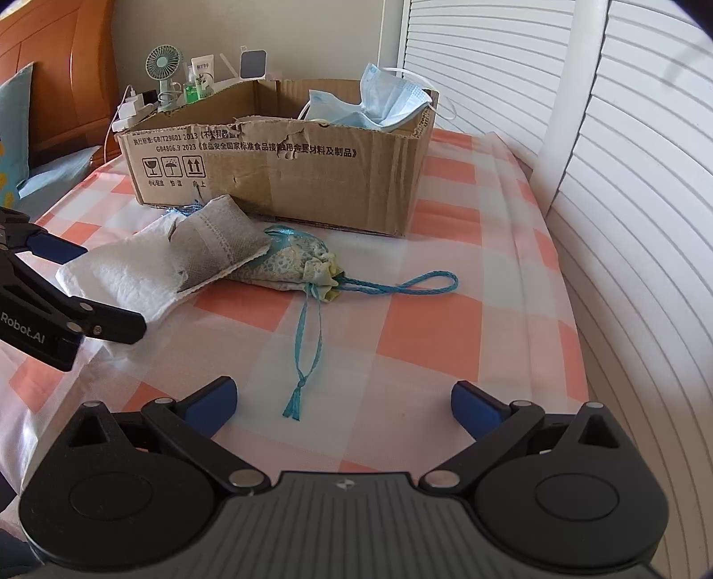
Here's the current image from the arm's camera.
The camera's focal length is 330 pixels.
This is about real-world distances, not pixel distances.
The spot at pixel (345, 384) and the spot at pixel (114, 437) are 10.9 centimetres apart.
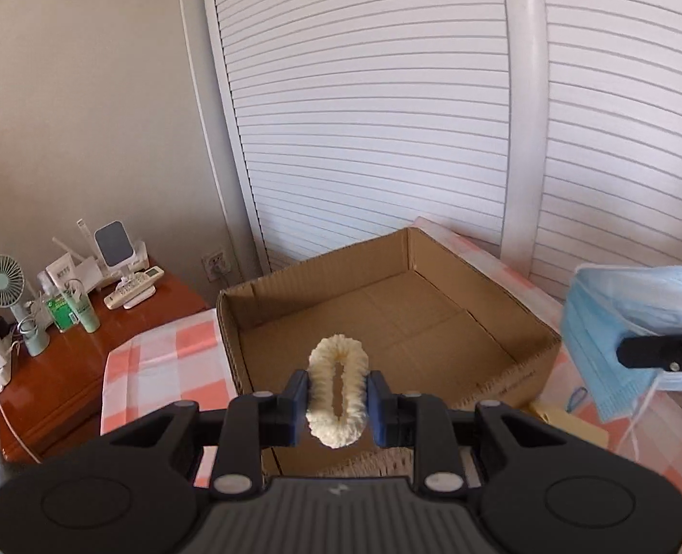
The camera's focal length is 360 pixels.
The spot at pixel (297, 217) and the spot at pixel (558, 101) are 67.0 centimetres apart.
